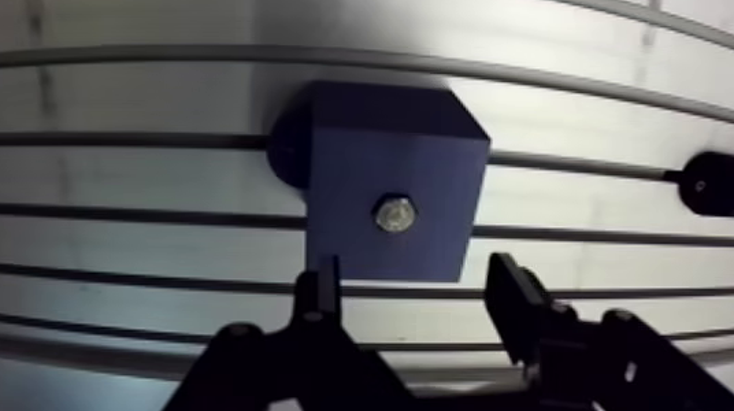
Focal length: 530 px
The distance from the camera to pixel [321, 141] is 8 in.
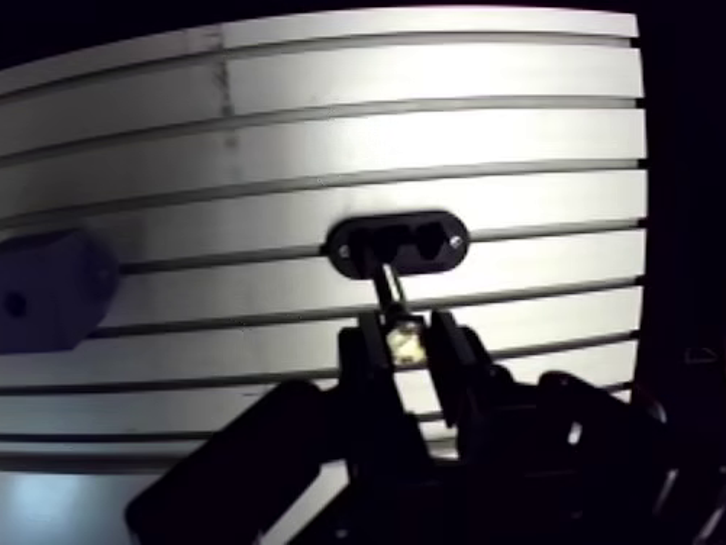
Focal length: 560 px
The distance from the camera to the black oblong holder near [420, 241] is 16 in.
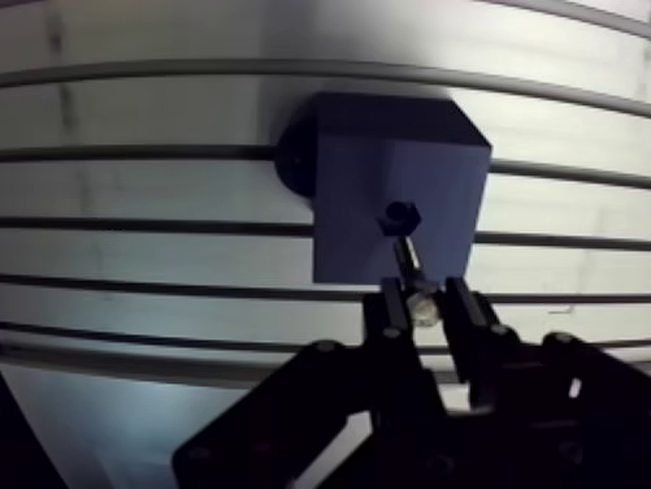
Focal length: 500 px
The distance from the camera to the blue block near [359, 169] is 8 in.
